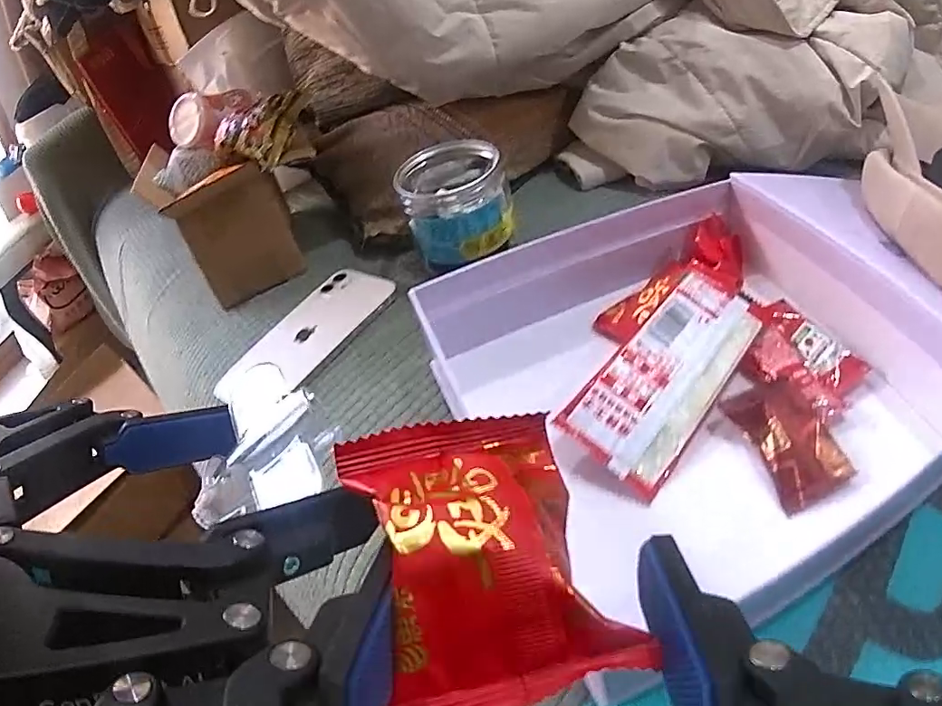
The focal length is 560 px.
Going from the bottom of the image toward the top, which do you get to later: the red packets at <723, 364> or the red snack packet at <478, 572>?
the red packets
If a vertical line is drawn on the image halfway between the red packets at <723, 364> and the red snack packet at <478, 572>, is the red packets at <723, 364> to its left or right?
right
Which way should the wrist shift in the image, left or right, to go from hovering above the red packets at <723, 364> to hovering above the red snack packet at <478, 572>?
left
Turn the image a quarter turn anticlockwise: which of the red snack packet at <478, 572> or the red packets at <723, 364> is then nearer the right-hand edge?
the red snack packet
